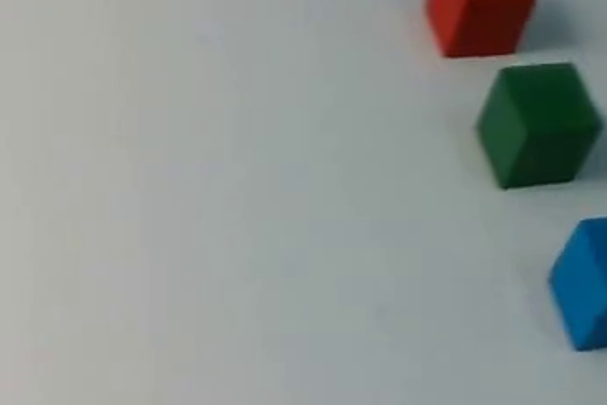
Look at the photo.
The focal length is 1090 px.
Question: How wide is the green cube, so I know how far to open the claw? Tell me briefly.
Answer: Somewhere near 7.5 cm.

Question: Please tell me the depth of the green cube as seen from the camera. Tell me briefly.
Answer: Somewhere near 60.0 cm.

